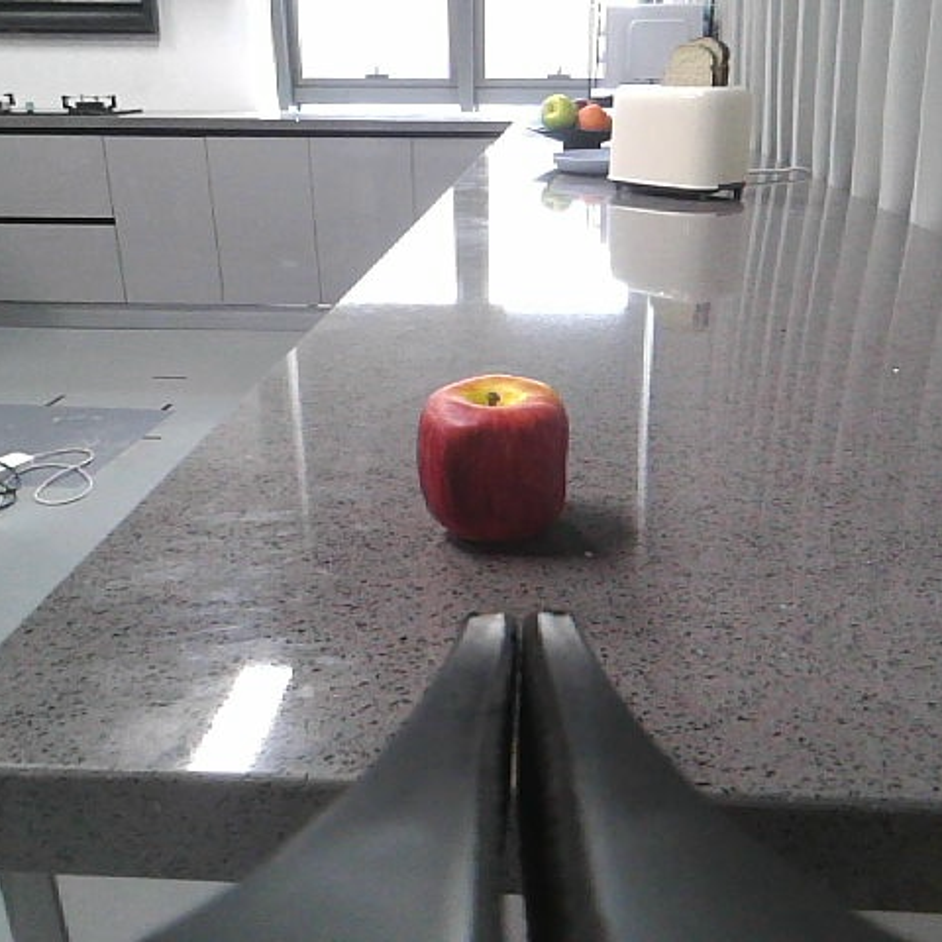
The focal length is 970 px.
After a 550 mm push forward along its pointing axis, is the end effector still shy of the apple at (493, 432)? Answer yes or no. No
Could you tell me how far to the left or right the apple at (493, 432) is from the fingers? A rough figure will do. That's 8 mm to the left.
